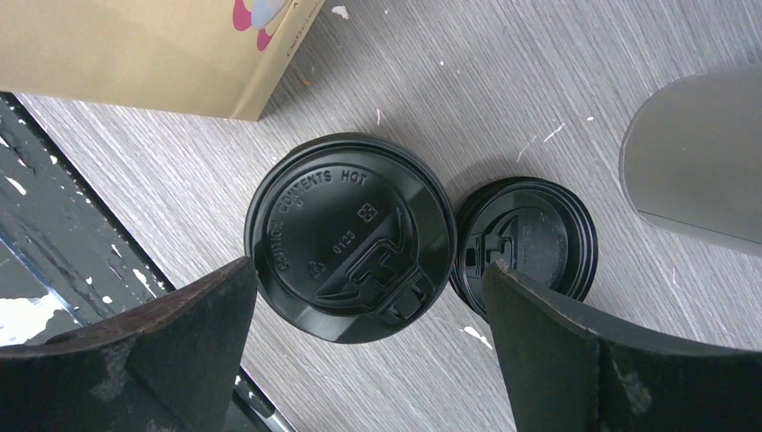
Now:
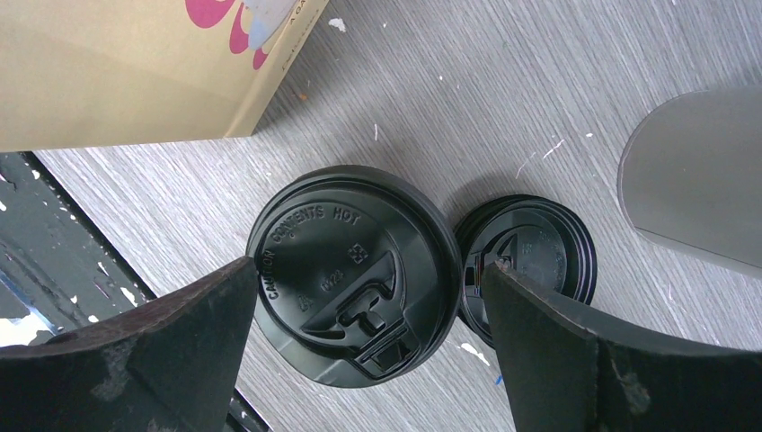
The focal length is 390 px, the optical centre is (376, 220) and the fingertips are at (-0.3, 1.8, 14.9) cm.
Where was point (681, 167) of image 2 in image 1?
[681, 147]
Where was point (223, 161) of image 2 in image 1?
[230, 146]
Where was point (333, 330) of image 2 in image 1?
[346, 291]
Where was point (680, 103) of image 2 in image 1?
[682, 85]
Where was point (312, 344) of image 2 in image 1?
[325, 307]
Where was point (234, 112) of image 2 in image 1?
[241, 91]
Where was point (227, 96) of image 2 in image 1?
[233, 73]
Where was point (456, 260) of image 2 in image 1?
[457, 236]
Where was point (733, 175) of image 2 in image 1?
[732, 152]
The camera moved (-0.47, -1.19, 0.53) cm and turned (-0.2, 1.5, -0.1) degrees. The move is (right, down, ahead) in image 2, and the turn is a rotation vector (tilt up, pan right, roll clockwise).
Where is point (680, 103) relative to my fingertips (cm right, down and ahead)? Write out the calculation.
In image 1: (682, 85)
Lens distortion: small, but there's too little parallax to triangulate reliably
Depth by eye ≈ 23.8 cm
Right of the camera ≈ 18.9 cm
Down from the camera ≈ -7.2 cm
Offset = (right, down, depth) − fingertips = (18.9, -7.2, 23.8) − (-0.3, 1.8, 14.9) = (19.2, -9.0, 8.9) cm
Would the fingertips close on that exact spot? no
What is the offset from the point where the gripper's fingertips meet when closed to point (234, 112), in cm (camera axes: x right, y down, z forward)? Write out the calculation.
In image 1: (241, 91)
Lens distortion: small
Corrected for the turn = (241, 91) rotated by (0.2, -1.5, 0.1) degrees = (230, 88)
Shift in y = 88 − 112 = -24 px
Pixels from centre = 88 − 220 = -132 px
Depth = (focal length × move down − pixels from centre × move ahead) ÷ shift = (390 × (-1.19) − (-132) × 0.53) ÷ (-24) = (-464.1 − (-69.96)) ÷ (-24) = -394.14 ÷ (-24) = 16.4 cm
Right of the camera = (x − centre x) × depth ÷ focal length = (234 − 376) × 16.4 ÷ 390 = -6.0 cm
Down from the camera = (y − centre y) × depth ÷ focal length = (112 − 220) × 16.4 ÷ 390 = -4.5 cm
Offset = (right, down, depth) − fingertips = (-6.0, -4.5, 16.4) − (-0.3, 1.8, 14.9) = (-5.7, -6.3, 1.5) cm
Would the fingertips close on that exact spot? no
